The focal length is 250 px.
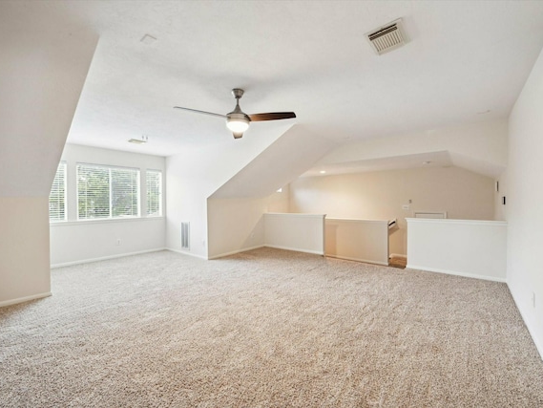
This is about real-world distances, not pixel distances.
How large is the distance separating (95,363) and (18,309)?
79.2 inches

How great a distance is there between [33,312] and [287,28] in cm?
409

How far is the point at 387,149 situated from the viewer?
4771 mm

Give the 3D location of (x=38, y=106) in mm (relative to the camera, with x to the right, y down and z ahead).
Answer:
(-2200, -922, 2467)

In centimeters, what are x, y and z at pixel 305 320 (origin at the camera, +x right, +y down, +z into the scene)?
(38, 127, 276)

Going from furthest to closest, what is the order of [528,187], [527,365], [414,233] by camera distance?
[414,233] → [528,187] → [527,365]

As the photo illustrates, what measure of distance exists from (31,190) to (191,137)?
2.37 meters

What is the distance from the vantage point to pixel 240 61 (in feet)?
7.41

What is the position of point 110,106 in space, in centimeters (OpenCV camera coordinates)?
(-203, -123, 327)

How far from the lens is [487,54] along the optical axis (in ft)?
6.98

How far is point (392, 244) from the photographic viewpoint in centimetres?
755

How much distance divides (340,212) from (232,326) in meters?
6.50

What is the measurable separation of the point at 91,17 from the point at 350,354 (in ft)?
10.4

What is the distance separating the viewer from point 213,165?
17.7ft

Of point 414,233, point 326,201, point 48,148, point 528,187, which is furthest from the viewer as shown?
point 326,201

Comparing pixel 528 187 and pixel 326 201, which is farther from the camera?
pixel 326 201

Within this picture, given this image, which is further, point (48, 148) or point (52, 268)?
point (52, 268)

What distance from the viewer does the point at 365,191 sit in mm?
7956

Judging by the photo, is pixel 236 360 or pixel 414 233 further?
pixel 414 233

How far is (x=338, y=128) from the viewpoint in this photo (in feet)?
14.0

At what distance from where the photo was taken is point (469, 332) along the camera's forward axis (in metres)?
2.44

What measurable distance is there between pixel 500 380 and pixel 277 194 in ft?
24.6

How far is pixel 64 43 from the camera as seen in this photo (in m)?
1.94
